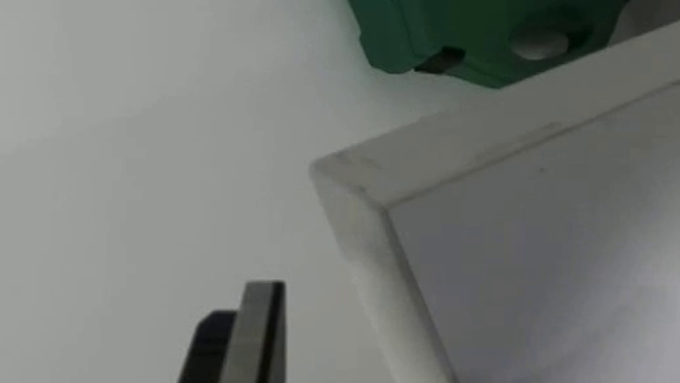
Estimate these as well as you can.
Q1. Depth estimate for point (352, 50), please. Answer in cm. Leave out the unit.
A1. 88.2

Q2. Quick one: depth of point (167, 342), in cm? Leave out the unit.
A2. 73.0

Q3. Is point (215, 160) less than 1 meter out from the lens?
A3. Yes

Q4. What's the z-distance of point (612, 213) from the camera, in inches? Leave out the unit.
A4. 7.1

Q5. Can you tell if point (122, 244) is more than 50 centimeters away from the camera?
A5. Yes

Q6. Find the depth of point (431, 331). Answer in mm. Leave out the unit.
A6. 160

